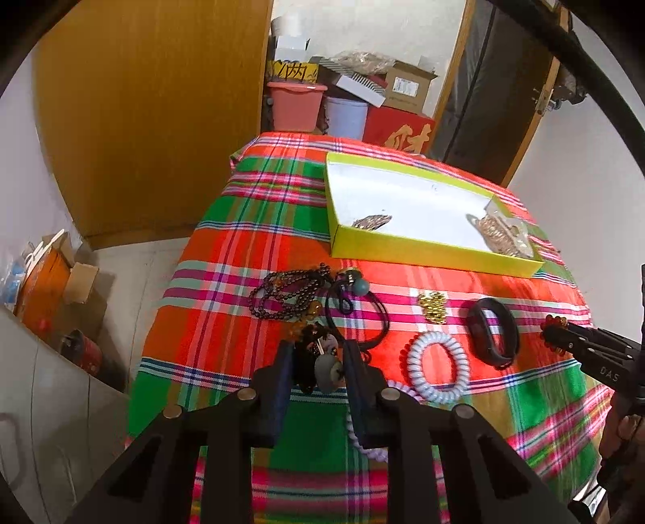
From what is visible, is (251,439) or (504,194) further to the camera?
(504,194)

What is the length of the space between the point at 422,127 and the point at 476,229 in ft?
3.467

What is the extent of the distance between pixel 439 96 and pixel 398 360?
1477 millimetres

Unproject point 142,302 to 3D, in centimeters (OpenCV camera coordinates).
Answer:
(-58.8, 6.9, 66.5)

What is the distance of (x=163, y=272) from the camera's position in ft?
2.463

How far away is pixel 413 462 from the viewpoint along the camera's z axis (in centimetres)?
4.5

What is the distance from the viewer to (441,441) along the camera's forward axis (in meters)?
0.060

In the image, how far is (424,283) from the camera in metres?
0.205

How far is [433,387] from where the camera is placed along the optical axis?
146 millimetres

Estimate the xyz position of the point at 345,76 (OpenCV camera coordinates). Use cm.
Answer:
(9.8, -78.0, 70.1)

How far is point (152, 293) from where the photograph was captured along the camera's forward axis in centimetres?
69.3

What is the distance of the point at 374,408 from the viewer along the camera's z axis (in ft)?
0.235

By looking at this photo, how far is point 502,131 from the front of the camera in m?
1.276

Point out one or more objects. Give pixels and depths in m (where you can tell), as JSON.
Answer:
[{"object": "grey pendant", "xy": [329, 369], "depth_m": 0.108}, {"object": "yellow-green box", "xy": [423, 247], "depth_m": 0.195}, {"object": "gold hair clip", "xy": [372, 222], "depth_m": 0.234}, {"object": "wooden wardrobe", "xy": [153, 101], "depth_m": 0.419}, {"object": "dark bead necklace", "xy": [282, 296]}, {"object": "black band", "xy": [493, 331]}]

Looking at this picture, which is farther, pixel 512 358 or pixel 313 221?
pixel 313 221

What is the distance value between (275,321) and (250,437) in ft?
0.338

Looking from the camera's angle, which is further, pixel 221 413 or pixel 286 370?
pixel 286 370

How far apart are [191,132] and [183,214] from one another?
1.030 ft
